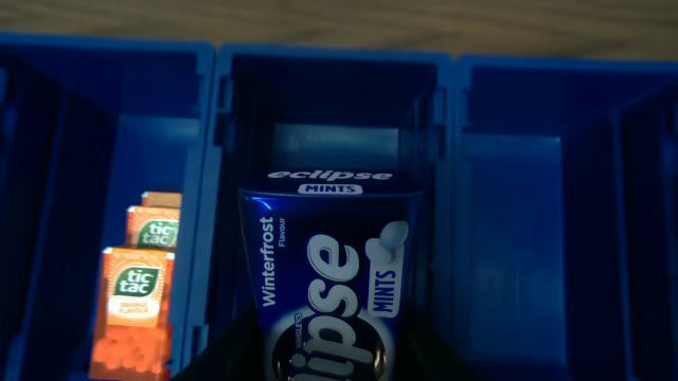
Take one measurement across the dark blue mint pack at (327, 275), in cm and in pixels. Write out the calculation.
Physical size ~ 3.1 cm
Edges: (250, 275), (404, 275)
Size in pixels = 404 - 250 = 154 px
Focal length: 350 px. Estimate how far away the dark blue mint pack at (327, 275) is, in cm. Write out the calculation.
Distance = focal length * physical size / size in pixels = 350 * 3.1 / 154 = 7.0 cm
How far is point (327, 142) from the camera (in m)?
0.217
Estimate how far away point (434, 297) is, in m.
0.130
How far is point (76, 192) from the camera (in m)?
0.179
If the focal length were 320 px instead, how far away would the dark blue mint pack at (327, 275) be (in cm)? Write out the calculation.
Distance = focal length * physical size / size in pixels = 320 * 3.1 / 154 = 6.4 cm
